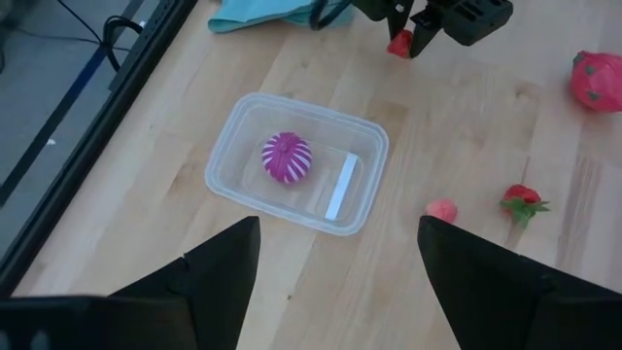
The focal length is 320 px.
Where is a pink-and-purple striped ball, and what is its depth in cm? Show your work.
Location: (286, 152)
Edge pixels: (269, 139), (305, 175)
Size in the image = √((305 − 269)² + (175 − 139)²) = 51 px
Real size ≈ 5.5 cm
Depth = focal length × real size ÷ size in the image = 320 × 5.5 ÷ 51 = 34.5 cm
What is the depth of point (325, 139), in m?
0.373
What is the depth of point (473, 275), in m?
0.076
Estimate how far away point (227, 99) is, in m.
0.413
